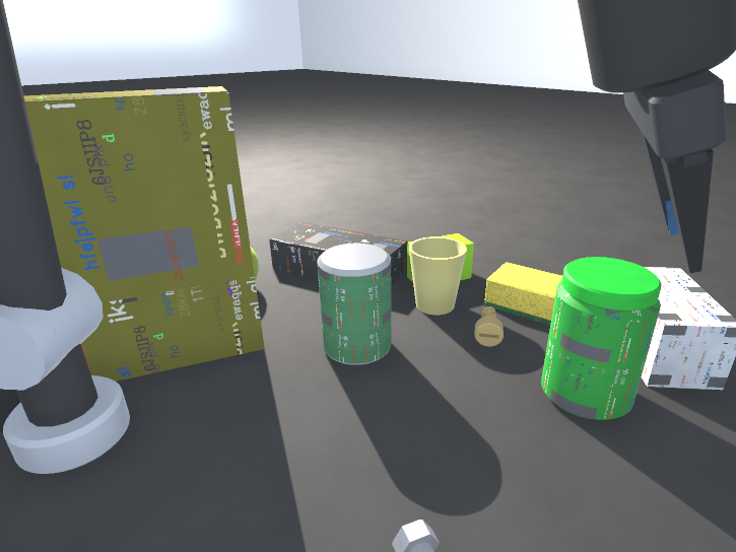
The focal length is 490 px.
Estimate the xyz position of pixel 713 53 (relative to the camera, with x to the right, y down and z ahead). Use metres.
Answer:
(0.157, -0.102, 0.219)

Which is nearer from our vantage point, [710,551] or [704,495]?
[710,551]

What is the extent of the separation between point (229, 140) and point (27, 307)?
0.672ft

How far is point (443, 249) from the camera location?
611 mm

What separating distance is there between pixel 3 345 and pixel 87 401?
86mm

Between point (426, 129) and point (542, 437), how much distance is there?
148.8 cm

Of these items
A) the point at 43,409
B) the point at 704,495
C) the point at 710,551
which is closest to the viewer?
the point at 710,551

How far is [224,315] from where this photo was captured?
50.4 cm

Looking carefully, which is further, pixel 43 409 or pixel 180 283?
pixel 180 283

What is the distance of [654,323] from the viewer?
0.388m

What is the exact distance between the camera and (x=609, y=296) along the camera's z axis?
1.226 ft

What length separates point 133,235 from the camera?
0.441m

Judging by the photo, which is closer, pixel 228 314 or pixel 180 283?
pixel 180 283

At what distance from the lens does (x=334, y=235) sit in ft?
2.324

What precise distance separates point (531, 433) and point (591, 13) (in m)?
0.320

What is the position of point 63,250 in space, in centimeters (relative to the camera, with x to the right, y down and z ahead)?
(-26.4, -2.3, 42.6)

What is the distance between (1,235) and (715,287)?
769 mm

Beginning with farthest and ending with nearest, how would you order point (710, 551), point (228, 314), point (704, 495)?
point (228, 314) → point (704, 495) → point (710, 551)

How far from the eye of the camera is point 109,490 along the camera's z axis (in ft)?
1.232

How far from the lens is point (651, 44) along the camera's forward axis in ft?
0.726

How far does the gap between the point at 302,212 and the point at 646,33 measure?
0.773 m

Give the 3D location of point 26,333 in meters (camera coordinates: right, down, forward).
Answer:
(-0.232, 0.039, 0.335)

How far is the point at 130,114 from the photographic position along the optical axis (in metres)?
0.401
